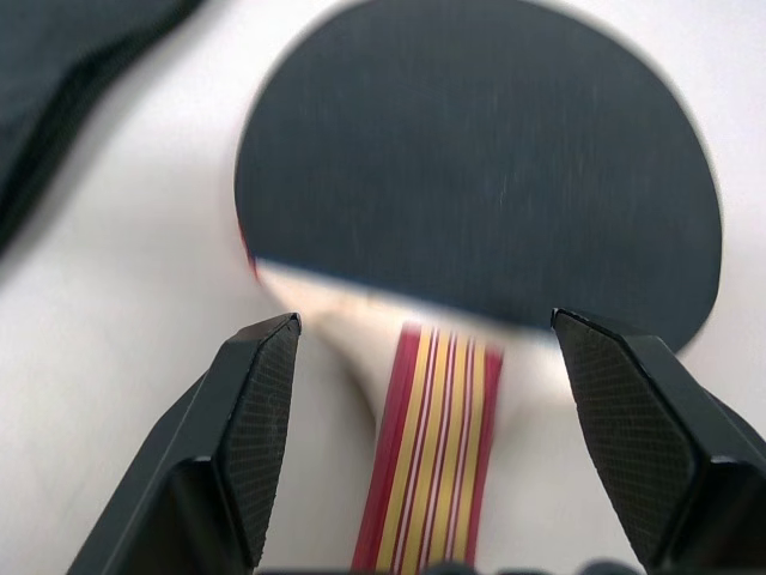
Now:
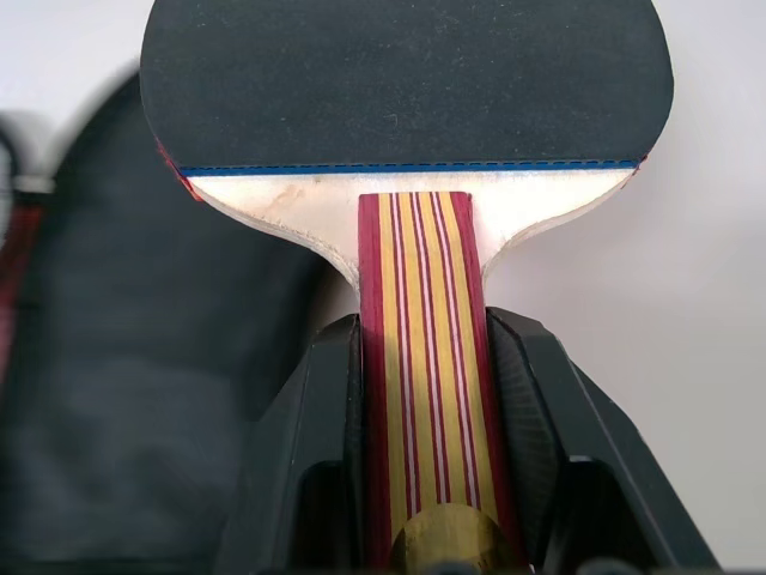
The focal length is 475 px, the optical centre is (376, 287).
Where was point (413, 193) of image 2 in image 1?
moved
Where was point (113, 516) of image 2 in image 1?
out of view
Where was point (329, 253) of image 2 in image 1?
moved
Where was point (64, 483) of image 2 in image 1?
out of view
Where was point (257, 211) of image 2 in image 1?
moved
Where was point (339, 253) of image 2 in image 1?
moved
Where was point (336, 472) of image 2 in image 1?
on the gripper
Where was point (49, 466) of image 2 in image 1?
out of view
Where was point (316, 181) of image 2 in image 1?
moved
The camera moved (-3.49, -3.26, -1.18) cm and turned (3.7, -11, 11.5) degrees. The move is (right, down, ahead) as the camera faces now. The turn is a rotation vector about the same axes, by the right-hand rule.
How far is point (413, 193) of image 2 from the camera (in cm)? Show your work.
Match in image 1: it moved, so can't triangulate
Depth ≈ 11.0 cm
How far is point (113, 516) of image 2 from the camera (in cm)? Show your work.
Match in image 1: out of view, so can't triangulate
Depth ≈ 16.4 cm
